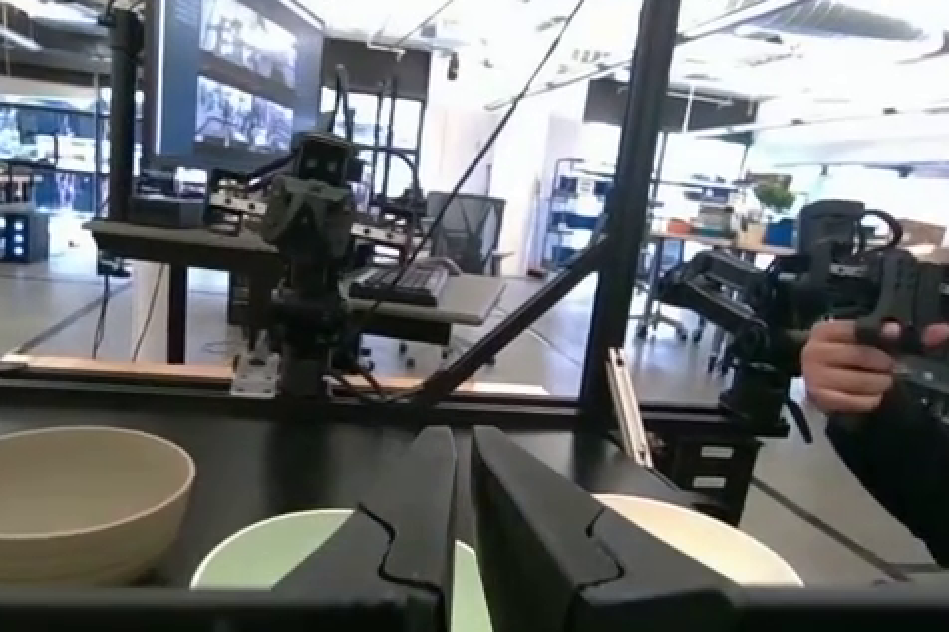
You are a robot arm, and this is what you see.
1. What is the projected distance from the fingertips to the bowl seen at column 50, row 503 along the approach direction?
(1) 15.6cm
(2) 27.8cm
(2)
2. distance left right from fingers to the bowl seen at column 50, row 503?
(1) right: 25.3cm
(2) left: 25.3cm
(2)
